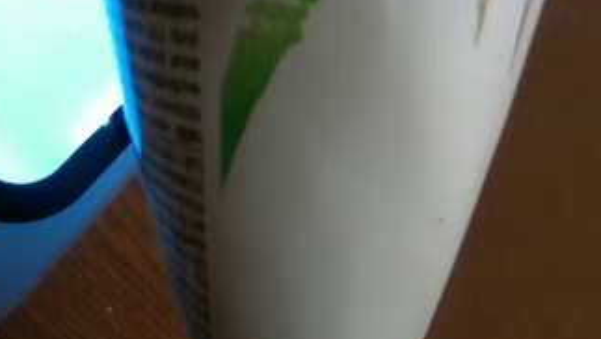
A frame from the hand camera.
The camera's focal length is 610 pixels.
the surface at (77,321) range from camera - 18.1 centimeters
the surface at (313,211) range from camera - 6.1 centimeters
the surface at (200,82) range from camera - 5.9 centimeters
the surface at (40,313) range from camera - 17.0 centimeters
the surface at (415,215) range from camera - 6.3 centimeters
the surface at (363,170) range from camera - 6.0 centimeters
